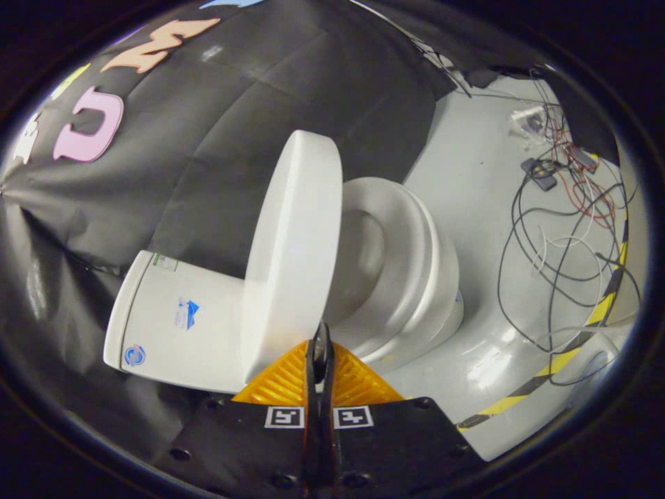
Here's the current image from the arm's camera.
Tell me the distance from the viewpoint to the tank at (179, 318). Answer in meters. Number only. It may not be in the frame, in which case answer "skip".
0.369
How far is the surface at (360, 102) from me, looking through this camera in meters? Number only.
0.560
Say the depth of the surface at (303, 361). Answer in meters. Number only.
0.109
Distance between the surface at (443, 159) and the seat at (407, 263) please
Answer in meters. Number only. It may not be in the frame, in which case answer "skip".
0.662
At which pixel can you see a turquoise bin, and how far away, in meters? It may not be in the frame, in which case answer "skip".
skip
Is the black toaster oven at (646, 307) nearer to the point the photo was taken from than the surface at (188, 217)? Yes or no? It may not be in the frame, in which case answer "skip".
skip
